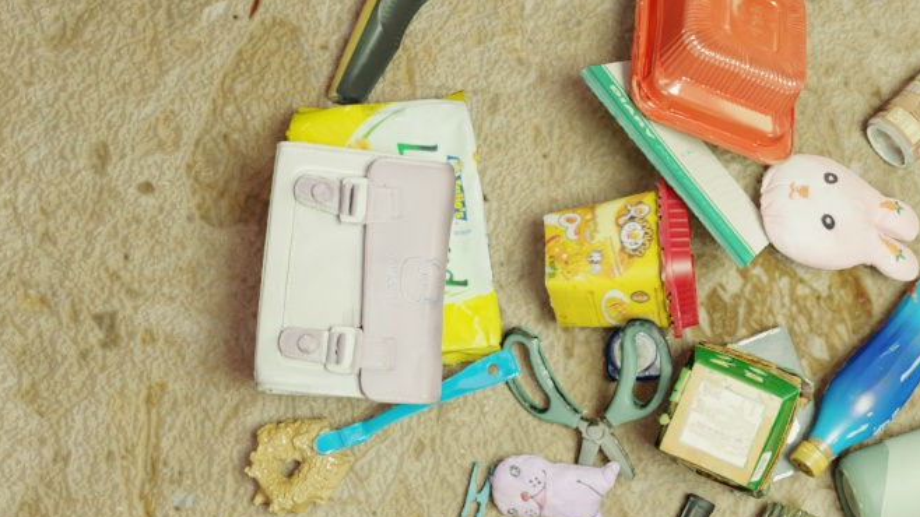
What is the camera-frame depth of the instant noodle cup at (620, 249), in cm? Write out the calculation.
Edge pixels: (660, 180), (660, 327)
Real size across the line of sight ≈ 12.6 cm
Apparent size = 327 - 180 = 147 px
Focal length ≈ 1280 px
Distance = focal length × real size / apparent size = 1280 × 12.6 / 147 = 109.7 cm
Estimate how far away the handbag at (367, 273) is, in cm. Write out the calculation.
Edge pixels: (354, 150), (354, 398)
Real size across the line of sight ≈ 19.7 cm
Apparent size = 398 - 150 = 248 px
Distance = focal length × real size / apparent size = 1280 × 19.7 / 248 = 101.7 cm
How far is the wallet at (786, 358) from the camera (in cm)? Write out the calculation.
Edge pixels: (750, 335), (795, 474)
Real size across the line of sight ≈ 13.0 cm
Apparent size = √((795 - 750)² + (474 - 335)²) = 146 px
Distance = focal length × real size / apparent size = 1280 × 13.0 / 146 = 114.0 cm
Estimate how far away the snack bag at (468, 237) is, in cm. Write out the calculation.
Edge pixels: (412, 99), (451, 365)
Real size across the line of sight ≈ 23.2 cm
Apparent size = √((451 - 412)² + (365 - 99)²) = 269 px
Distance = focal length × real size / apparent size = 1280 × 23.2 / 269 = 110.4 cm
